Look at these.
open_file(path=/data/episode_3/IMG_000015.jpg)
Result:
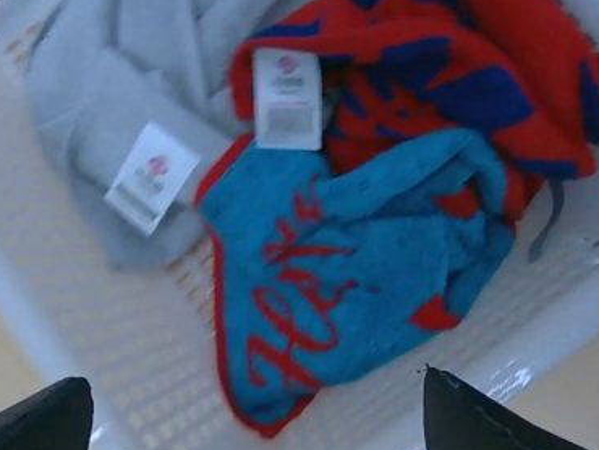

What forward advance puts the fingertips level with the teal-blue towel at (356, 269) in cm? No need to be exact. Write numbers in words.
thirteen centimetres
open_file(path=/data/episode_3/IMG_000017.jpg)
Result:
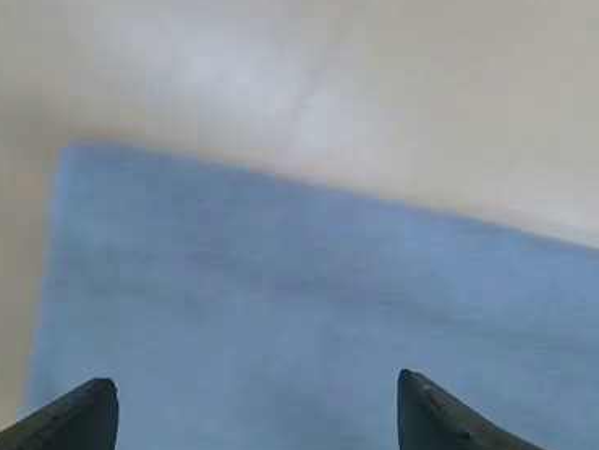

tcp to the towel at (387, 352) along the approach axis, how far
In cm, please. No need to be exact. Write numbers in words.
six centimetres
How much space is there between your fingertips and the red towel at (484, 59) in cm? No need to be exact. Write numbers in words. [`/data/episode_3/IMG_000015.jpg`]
eighteen centimetres
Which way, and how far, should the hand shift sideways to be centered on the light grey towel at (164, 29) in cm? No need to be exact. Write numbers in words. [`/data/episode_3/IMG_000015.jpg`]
left by five centimetres
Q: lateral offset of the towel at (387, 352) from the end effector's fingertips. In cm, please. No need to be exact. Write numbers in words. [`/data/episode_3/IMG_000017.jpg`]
right by five centimetres
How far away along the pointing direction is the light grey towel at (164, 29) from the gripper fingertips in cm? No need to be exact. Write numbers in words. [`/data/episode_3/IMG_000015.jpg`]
twenty-two centimetres
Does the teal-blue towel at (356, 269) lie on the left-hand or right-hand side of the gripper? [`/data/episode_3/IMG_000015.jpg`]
right
